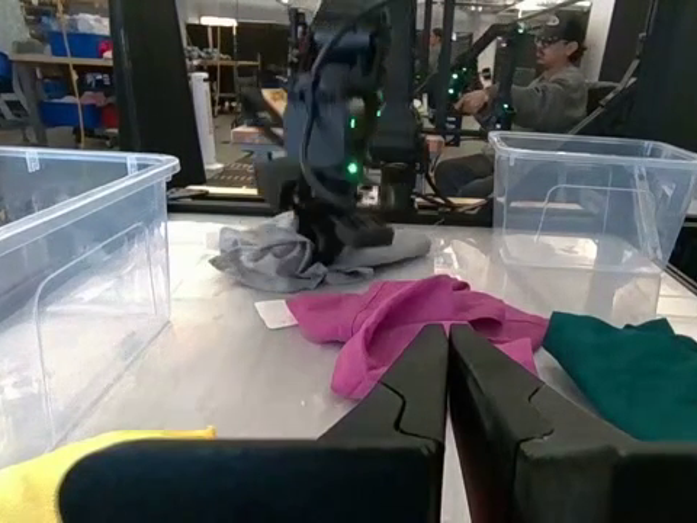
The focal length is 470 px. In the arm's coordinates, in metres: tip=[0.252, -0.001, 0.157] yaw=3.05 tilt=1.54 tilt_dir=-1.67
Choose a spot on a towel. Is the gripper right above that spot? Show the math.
Towel: pixel (273, 254)
Where the gripper would land: below the image
Error right in the image ~ -0.148 m
Error up in the image ~ 0.375 m
Image right, in the arm's axes = (cos(yaw), sin(yaw)) = (cos(3.05), sin(3.05)) = (-0.996, 0.091)
Image up, in the arm's axes = (-sin(yaw), cos(yaw)) = (-0.091, -0.996)
Move = error right * image right + error up * image up = -0.148 * (-0.996, 0.091) + 0.375 * (-0.091, -0.996) = (0.113, -0.387) m
New position = tip + move = (0.252, -0.001) + (0.113, -0.387) = (0.365, -0.388) m
Distance to move = sqrt(0.113**2 + (-0.387)**2) = 0.403 m
Lined up (within 0.02 m)? 0.403 >= 0.02, so no
